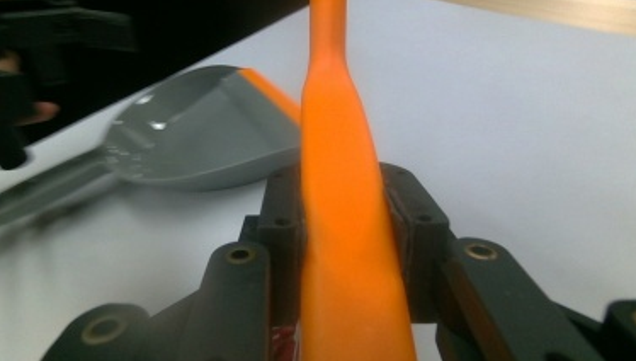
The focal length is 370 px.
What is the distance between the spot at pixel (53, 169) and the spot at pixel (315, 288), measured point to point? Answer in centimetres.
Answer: Straight-line distance, the spot at pixel (53, 169) to the spot at pixel (315, 288): 28 centimetres.
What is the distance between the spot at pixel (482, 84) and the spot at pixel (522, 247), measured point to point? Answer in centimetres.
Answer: Straight-line distance, the spot at pixel (482, 84) to the spot at pixel (522, 247): 14 centimetres.
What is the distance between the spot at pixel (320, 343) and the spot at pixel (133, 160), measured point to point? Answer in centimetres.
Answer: Straight-line distance, the spot at pixel (320, 343) to the spot at pixel (133, 160): 26 centimetres.
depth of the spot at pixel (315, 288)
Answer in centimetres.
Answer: The spot at pixel (315, 288) is at a depth of 8 centimetres.
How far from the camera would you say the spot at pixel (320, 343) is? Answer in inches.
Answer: Along the camera's viewing axis, the spot at pixel (320, 343) is 3 inches out.
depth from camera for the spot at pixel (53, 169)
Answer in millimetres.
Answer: The spot at pixel (53, 169) is at a depth of 265 millimetres.
